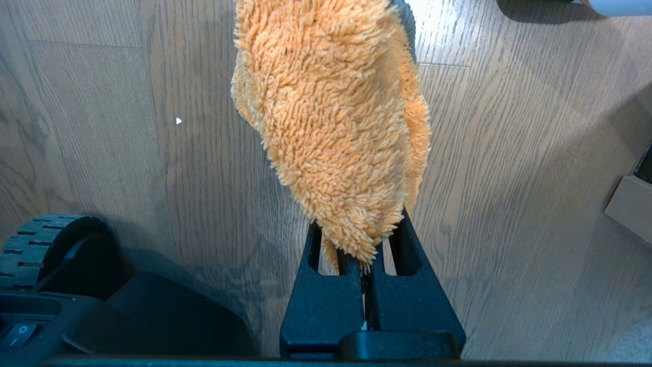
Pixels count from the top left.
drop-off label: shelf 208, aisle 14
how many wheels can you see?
just one
How far is the spot near (629, 206) from the surface at (209, 209)? Use cm.
That's roughly 55.1 cm.
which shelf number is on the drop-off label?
the label says shelf 208.
camera to the surface at (137, 242) distance pls
Use cm.
48.1 cm.
In this photo, does the surface at (101, 110) lie less than 60 cm from the point the shot was taken from?
Yes
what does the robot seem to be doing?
picking up or moving a fuzzy cloth
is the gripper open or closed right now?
it's closed, pinching something between its fingers.
